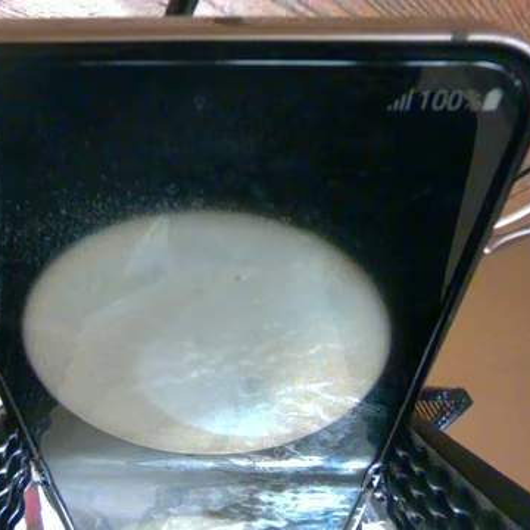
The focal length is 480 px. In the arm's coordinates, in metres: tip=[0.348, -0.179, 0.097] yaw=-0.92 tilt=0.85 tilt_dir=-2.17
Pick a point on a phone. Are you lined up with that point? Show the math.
Phone: pixel (202, 175)
Going straight down, the gripper lands at: (210, 435)
Error right in the image ≈ 0.008 m
Error up in the image ≈ 0.050 m
Image right, in the arm's axes = (cos(yaw), sin(yaw)) = (cos(-0.92), sin(-0.92)) = (0.606, -0.796)
Image up, in the arm's axes = (-sin(yaw), cos(yaw)) = (0.796, 0.606)
Move = error right × image right + error up × image up = 0.008 × (0.606, -0.796) + 0.050 × (0.796, 0.606) = (0.045, 0.024) m
Target = tip + move = (0.348, -0.179) + (0.045, 0.024) = (0.393, -0.155) m
Distance to move = √(0.045² + 0.024²) = 0.051 m
Lined up (within 0.02 m)? 0.051 ≥ 0.02, so no
